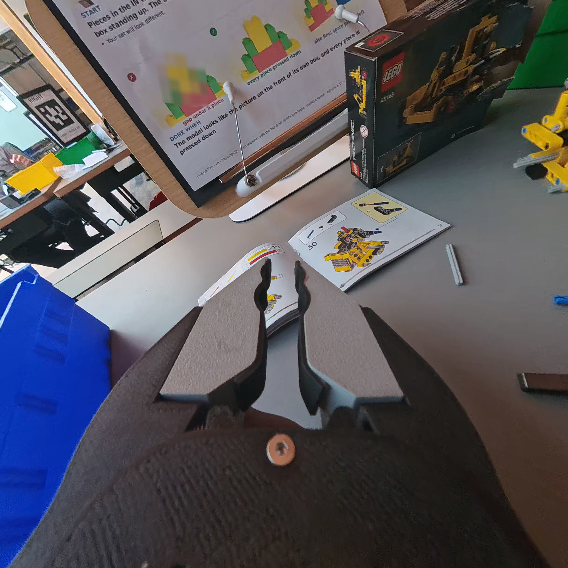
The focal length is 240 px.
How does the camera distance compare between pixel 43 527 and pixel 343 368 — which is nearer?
pixel 43 527

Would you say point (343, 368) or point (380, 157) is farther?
point (380, 157)

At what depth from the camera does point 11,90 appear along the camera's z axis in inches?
153.32

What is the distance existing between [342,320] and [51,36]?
0.31 metres

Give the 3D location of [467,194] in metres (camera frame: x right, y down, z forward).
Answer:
(0.172, -0.084, 0.223)

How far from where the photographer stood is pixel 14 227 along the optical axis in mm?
1300

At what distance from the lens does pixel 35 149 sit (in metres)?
3.52

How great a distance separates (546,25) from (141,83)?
1.333 ft

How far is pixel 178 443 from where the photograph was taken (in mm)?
51

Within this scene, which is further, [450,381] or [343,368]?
[450,381]

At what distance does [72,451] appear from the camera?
0.525 feet

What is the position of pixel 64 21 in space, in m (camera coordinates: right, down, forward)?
(-0.175, -0.209, 0.190)

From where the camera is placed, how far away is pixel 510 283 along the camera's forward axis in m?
0.16

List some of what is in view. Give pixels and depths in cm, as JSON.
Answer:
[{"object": "booklet", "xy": [365, 238], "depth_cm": 22.8}]

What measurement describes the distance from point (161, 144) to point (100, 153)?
4.880ft

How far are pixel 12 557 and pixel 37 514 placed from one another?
0.059 feet

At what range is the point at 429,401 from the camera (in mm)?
63

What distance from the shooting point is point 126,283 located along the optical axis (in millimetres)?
351
